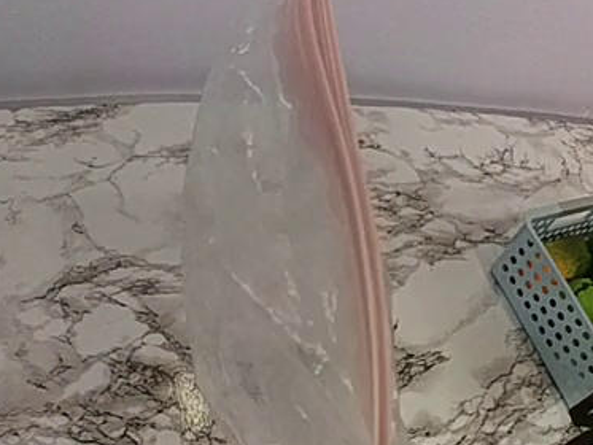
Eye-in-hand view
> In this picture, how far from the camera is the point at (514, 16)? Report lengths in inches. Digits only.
23.7
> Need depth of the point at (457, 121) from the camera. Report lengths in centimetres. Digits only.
67.4
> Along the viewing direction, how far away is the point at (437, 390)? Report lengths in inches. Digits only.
17.2
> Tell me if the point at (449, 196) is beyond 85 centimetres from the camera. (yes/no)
No
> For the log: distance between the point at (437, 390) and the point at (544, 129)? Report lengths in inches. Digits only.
19.2
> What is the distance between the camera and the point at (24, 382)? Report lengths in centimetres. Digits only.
34.8
